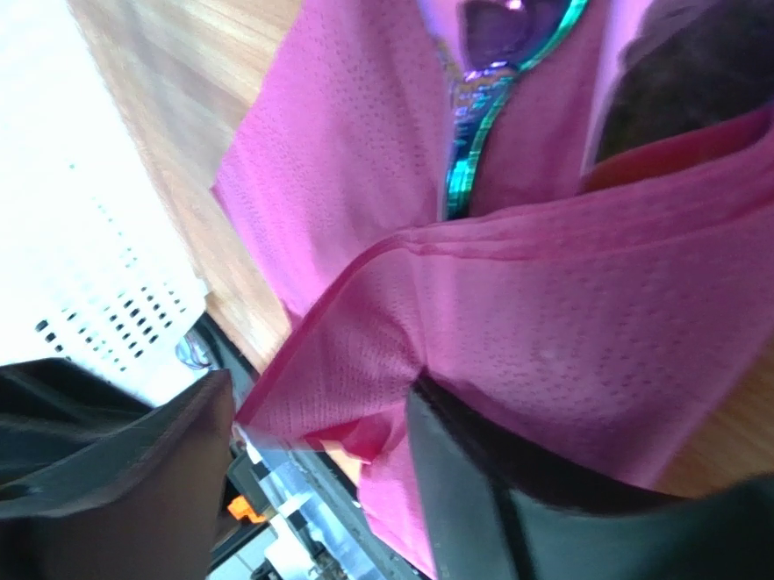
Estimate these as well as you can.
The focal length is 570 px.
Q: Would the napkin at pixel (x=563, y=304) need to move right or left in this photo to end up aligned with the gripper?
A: left
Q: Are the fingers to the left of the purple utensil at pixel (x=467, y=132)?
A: yes
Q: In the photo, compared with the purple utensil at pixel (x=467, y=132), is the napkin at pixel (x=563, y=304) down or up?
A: down
